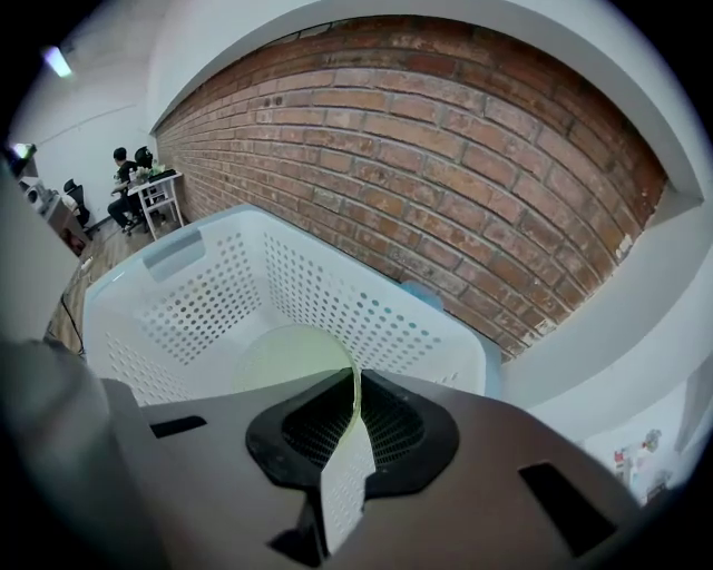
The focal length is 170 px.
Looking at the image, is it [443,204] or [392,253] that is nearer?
[443,204]

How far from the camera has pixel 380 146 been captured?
1.106 ft

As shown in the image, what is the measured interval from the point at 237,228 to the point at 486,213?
473 millimetres

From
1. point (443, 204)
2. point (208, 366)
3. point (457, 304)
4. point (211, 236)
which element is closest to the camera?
point (211, 236)

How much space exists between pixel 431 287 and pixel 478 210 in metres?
0.242

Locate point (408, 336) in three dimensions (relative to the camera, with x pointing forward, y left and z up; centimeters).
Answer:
(18.7, -5.9, -5.8)

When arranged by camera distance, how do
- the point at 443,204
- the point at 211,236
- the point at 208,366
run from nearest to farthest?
the point at 211,236 < the point at 208,366 < the point at 443,204

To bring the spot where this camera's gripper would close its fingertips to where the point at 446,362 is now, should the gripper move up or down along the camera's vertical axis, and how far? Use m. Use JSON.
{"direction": "down", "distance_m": 0.031}

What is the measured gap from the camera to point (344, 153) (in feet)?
1.268

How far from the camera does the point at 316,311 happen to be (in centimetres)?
25.8

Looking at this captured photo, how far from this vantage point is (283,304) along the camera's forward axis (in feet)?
1.024

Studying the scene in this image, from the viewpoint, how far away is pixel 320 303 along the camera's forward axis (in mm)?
242

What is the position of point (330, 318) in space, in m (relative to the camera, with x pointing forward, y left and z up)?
(0.249, 0.040, -0.049)

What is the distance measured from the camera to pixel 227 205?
2.774 ft

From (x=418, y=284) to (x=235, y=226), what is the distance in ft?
1.405

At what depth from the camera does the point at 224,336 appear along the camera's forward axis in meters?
0.264

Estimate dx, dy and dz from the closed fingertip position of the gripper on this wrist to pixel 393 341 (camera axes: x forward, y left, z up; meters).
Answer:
(0.096, -0.053, -0.015)

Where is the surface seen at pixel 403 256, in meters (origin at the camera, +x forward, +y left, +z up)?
(0.469, -0.134, 0.086)

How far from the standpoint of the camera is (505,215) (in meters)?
0.280

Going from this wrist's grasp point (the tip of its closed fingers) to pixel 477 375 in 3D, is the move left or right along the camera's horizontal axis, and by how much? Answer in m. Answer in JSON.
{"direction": "right", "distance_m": 0.111}

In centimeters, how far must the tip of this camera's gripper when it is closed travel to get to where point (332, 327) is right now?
15.7

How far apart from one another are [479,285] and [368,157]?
0.440 metres

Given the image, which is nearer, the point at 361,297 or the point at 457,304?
the point at 361,297

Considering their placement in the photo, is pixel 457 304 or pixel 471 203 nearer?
pixel 471 203

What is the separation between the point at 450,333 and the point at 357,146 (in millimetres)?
467

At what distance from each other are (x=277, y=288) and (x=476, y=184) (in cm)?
45.4

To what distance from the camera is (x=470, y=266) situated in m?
0.381
